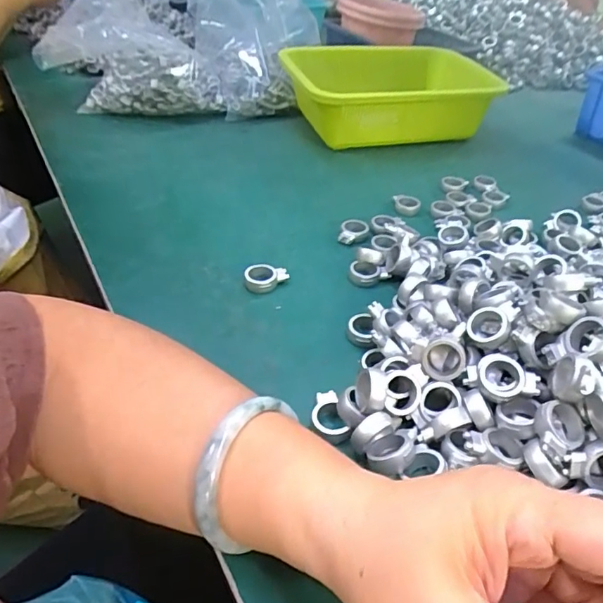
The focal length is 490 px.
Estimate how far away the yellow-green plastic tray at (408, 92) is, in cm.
66.2
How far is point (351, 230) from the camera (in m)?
0.452
